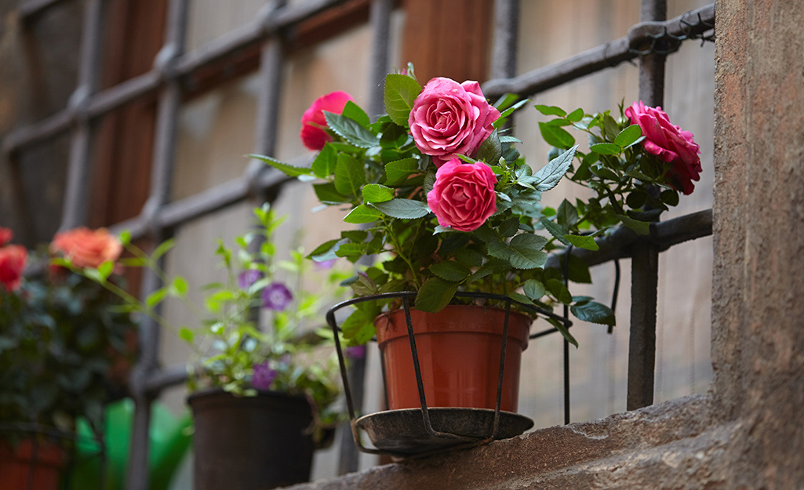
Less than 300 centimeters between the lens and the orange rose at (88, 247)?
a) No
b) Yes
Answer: b)
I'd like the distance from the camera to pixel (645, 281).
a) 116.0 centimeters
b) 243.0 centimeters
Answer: a)
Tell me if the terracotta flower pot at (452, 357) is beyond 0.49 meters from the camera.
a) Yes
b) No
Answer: a)
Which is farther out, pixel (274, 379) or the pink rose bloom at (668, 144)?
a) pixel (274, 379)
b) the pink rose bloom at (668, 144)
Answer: a)
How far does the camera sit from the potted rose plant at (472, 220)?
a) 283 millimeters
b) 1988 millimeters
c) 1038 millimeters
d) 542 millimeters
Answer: c)
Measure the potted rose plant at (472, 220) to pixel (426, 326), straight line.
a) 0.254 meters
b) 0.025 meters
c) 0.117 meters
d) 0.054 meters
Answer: c)
